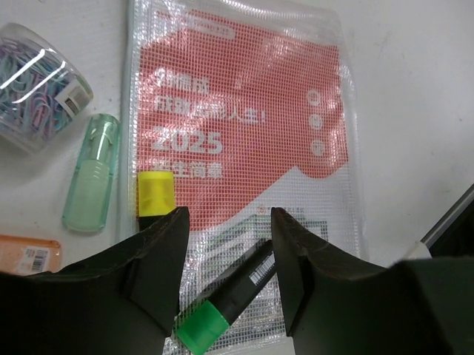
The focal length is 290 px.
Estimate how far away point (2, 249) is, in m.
0.17
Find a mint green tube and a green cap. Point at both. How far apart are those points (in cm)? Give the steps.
Mint green tube: pixel (84, 216), depth ≈ 19.3 cm
Green cap: pixel (206, 325), depth ≈ 20.8 cm
Gap in the image plane ≈ 11.3 cm
Depth gap = 20.8 - 19.3 = 1.5 cm
Total distance = √(gap in the image plane² + depth gap²) = √(11.3² + 1.5²) = 11.4 cm
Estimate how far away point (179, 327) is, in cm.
21.2
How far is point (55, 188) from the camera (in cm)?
19.7
